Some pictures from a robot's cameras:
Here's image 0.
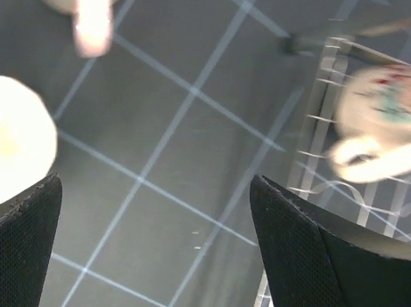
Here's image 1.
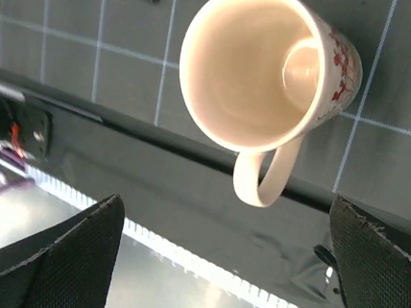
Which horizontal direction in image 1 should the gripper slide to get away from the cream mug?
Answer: left
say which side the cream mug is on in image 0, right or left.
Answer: right
